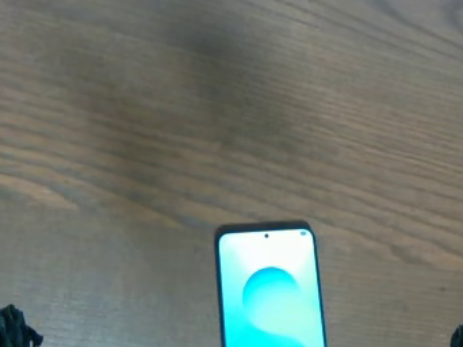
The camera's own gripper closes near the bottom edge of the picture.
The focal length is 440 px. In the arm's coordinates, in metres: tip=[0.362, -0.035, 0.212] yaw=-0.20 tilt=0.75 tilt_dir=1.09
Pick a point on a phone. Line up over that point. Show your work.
Phone: pixel (271, 309)
Spot straight below the gripper: (158, 317)
Offset right in the image ~ 0.078 m
Offset up in the image ~ 0.005 m
Image right, in the arm's axes = (cos(yaw), sin(yaw)) = (cos(-0.20), sin(-0.20)) = (0.980, -0.199)
Image up, in the arm's axes = (-sin(yaw), cos(yaw)) = (0.199, 0.980)
Move = offset right * image right + offset up * image up = 0.078 * (0.980, -0.199) + 0.005 * (0.199, 0.980) = (0.077, -0.011) m
Goal = tip + move = (0.362, -0.035) + (0.077, -0.011) = (0.439, -0.046) m
Distance to move = sqrt(0.077**2 + (-0.011)**2) = 0.078 m
Lined up before moving (within 0.02 m)? 0.078 >= 0.02, so no
